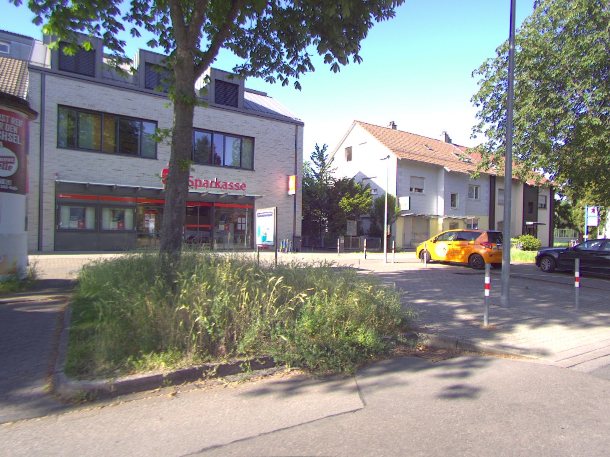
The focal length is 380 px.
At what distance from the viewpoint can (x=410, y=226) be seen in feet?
95.2

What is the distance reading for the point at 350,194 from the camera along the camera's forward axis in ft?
83.3

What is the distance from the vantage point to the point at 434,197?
3026 centimetres

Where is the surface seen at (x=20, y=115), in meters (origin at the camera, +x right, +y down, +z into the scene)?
(-6.35, -2.42, 8.30)

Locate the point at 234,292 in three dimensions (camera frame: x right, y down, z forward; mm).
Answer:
(-938, 814, 4945)

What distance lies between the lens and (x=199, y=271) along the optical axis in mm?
5112

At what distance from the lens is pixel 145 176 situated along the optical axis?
59.2 ft

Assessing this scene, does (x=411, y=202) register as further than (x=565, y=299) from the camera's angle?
Yes

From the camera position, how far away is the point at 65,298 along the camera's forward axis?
7.05 metres

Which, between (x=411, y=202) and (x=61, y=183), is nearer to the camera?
(x=61, y=183)

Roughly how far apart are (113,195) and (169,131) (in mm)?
12706

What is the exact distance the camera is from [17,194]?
27.0 ft

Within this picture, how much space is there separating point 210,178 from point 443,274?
1270cm

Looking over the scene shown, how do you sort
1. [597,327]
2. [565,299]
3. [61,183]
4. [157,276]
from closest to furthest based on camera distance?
[157,276]
[597,327]
[565,299]
[61,183]

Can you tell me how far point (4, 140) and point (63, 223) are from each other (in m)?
9.53

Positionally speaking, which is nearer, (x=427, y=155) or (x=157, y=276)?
(x=157, y=276)

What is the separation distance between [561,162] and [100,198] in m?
23.2

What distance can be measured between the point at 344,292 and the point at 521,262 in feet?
51.8

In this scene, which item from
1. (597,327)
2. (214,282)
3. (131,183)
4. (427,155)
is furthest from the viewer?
(427,155)

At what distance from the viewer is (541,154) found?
18.6 metres

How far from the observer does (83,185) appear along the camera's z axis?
16592 millimetres

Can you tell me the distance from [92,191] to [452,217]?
25.5 m

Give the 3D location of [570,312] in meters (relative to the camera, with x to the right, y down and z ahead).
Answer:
(5.14, 1.57, 7.33)
